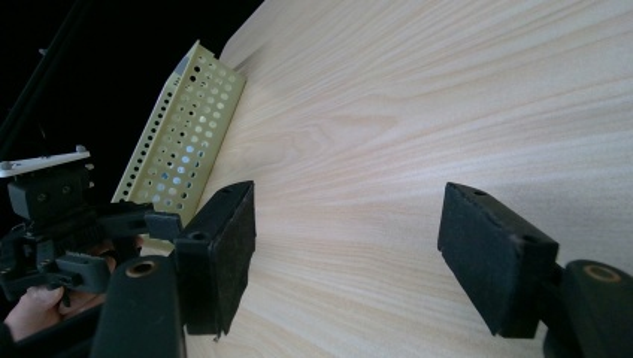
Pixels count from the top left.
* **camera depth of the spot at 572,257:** 10cm
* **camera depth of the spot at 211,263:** 7cm
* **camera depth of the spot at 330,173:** 22cm
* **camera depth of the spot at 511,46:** 15cm
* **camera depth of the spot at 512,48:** 15cm
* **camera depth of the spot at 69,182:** 28cm
